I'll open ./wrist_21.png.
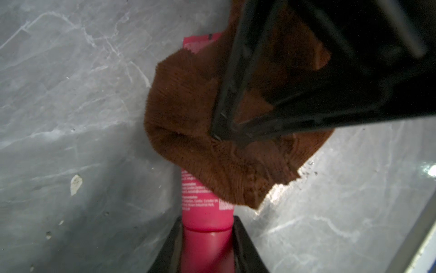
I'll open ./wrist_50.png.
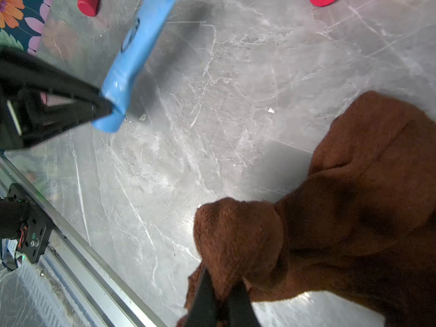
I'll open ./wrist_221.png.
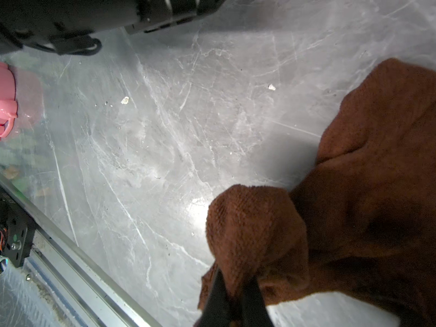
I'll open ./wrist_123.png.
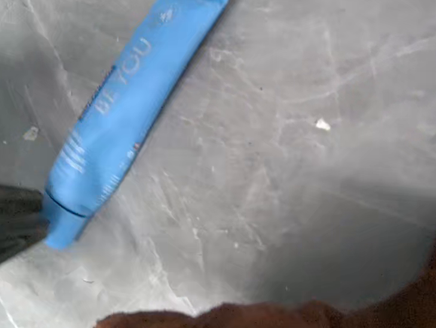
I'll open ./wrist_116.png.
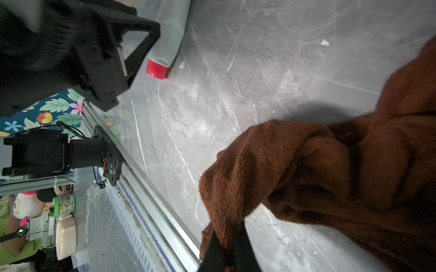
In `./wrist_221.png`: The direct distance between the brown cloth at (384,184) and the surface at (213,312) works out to 0.104 m.
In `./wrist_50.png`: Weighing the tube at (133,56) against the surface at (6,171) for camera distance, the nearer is the tube at (133,56).
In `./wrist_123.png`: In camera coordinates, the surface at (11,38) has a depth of 0.273 m.
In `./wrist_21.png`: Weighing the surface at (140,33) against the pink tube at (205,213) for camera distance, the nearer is the pink tube at (205,213).
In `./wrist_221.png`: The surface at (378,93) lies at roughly 0.098 m from the camera.
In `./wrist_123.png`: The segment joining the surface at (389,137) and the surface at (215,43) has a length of 0.088 m.
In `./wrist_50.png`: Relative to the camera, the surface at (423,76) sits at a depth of 0.131 m.
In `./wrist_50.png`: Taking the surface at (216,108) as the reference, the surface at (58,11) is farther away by 0.240 m.
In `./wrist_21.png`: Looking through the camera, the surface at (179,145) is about 0.092 m away.
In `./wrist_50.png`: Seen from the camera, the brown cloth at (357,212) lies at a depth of 0.126 m.
